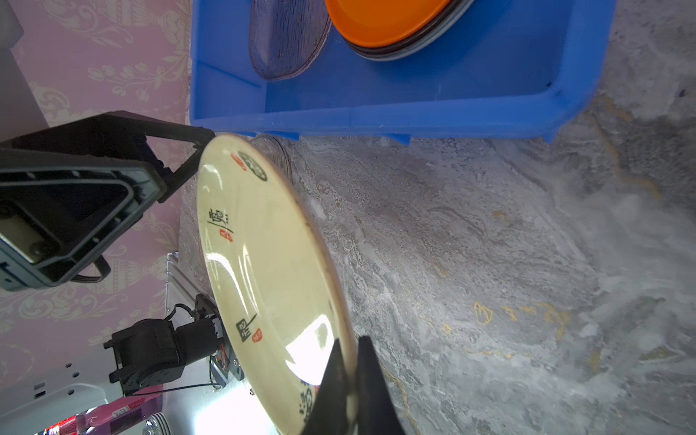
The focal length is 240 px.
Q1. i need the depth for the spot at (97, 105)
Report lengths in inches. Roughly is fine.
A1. Maybe 20 in.

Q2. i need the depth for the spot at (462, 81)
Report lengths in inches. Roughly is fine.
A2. Maybe 8 in.

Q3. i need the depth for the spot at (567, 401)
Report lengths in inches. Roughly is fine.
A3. Maybe 6 in.

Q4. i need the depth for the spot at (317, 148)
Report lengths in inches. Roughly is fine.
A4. Maybe 12 in.

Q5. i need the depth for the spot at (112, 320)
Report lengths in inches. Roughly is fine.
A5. Maybe 23 in.

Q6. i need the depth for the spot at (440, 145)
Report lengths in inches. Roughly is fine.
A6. Maybe 8 in.

